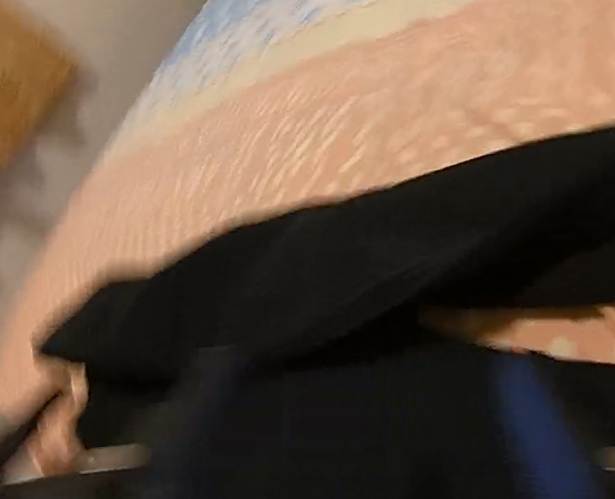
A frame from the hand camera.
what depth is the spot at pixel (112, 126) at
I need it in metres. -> Approximately 1.694 metres.
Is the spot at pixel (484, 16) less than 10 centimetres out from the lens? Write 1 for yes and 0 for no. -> 0
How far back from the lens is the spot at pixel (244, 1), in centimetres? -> The depth is 76.6 centimetres.
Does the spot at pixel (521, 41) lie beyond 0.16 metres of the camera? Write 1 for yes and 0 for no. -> 1
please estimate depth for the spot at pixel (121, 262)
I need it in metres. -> Estimated at 0.467 metres.
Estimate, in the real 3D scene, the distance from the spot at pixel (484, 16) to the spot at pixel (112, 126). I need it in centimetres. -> My estimate is 164.7 centimetres.
